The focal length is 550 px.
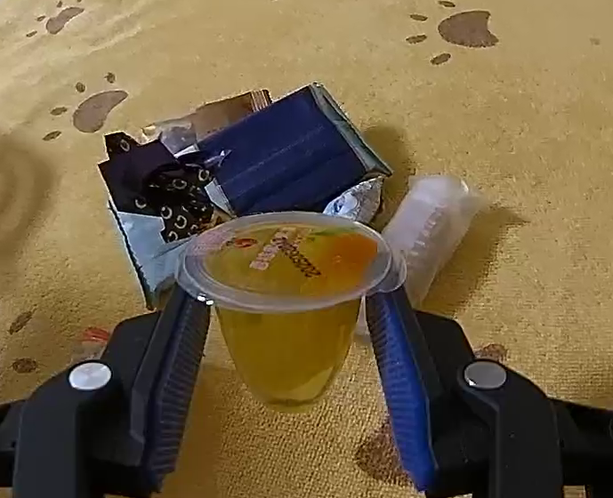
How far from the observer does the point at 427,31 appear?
1.036ft

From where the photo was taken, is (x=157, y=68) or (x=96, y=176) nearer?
(x=96, y=176)

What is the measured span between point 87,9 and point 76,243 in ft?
0.925

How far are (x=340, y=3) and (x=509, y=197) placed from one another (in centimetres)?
21.1

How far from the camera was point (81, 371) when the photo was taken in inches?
3.26

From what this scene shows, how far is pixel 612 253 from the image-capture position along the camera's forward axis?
0.654 ft

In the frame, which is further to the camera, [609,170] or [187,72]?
[187,72]

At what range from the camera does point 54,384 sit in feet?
0.259

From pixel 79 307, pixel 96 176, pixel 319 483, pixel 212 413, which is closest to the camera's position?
pixel 319 483

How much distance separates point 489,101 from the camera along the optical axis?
0.875ft

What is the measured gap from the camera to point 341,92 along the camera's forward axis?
0.974ft

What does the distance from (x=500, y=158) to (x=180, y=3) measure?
30.2cm

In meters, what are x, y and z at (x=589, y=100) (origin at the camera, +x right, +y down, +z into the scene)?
(0.148, -0.071, 0.251)

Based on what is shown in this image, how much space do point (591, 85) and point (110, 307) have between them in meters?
0.266

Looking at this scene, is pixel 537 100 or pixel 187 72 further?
pixel 187 72

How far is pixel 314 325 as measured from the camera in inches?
4.53

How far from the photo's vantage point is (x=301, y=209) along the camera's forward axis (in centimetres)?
23.6

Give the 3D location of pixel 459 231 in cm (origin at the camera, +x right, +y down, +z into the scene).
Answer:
(6.0, -0.5, 21.2)

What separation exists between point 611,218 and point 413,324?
6.14 inches

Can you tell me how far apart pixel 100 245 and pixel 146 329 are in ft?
0.605

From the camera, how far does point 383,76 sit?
0.298 metres

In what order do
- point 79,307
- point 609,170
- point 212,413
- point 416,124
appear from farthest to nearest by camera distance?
point 416,124
point 79,307
point 609,170
point 212,413

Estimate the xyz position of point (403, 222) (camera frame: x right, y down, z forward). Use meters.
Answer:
(0.038, -0.010, 0.212)
